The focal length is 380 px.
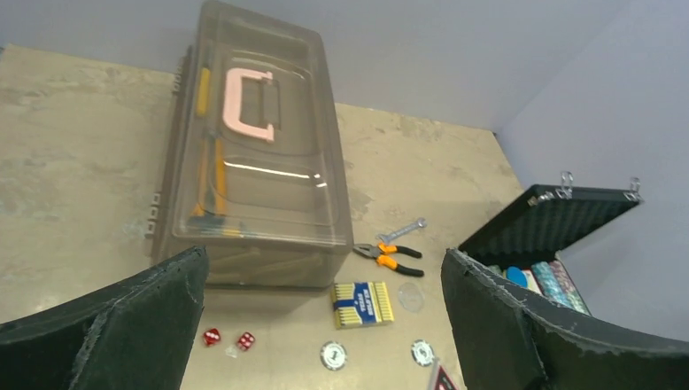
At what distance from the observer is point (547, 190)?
568 mm

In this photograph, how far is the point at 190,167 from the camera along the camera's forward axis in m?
0.388

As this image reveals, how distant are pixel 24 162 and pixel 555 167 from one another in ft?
3.515

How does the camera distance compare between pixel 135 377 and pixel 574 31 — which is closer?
pixel 135 377

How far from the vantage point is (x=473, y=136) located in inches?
41.05

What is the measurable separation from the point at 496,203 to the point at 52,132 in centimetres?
88.6

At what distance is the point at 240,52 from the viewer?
1.688 feet

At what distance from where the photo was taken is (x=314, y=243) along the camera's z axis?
400 millimetres

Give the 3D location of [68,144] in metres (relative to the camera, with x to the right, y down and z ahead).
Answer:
(-0.413, -0.075, 0.565)

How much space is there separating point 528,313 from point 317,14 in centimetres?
71.1

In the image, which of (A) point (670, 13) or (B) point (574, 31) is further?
(B) point (574, 31)

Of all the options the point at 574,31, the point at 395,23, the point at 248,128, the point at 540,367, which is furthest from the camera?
the point at 574,31

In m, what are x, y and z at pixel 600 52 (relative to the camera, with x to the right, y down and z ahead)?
(0.594, -0.329, 0.867)

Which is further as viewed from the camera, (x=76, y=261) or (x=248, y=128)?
(x=76, y=261)

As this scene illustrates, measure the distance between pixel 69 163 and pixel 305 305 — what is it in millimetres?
403

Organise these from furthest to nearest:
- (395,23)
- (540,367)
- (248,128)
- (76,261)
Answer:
(395,23) → (76,261) → (248,128) → (540,367)

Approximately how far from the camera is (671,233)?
0.731 m

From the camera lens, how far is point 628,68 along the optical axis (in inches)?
32.03

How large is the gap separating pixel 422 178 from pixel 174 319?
77.7 centimetres

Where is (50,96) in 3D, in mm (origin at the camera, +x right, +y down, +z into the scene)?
(-467, -156, 597)

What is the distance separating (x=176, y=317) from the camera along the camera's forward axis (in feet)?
0.384

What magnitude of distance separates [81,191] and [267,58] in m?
0.322

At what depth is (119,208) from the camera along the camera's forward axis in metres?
0.541
